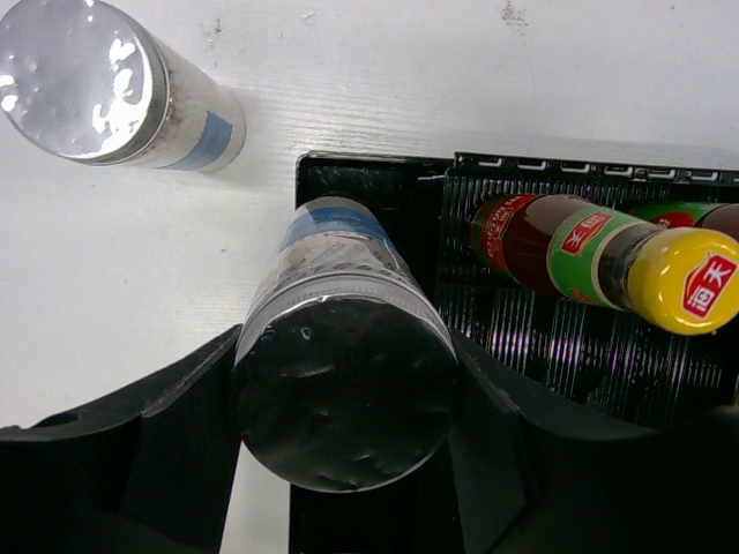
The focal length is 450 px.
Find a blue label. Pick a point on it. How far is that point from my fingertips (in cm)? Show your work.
Where the fingertips would meet: pixel (348, 335), depth ≈ 14.9 cm
Blue label: pixel (214, 141), depth ≈ 24.2 cm
Ahead = object depth − fingertip depth = 24.2 − 14.9 = 9.3 cm
Right of the fingertips ≈ -7.6 cm
Down from the fingertips ≈ -9.4 cm
Distance = √(ahead² + right² + down²) = √(9.3² + (-7.6)² + (-9.4)²) = 15.3 cm
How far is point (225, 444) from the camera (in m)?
0.117
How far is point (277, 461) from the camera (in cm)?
11.1
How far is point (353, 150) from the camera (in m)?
0.309
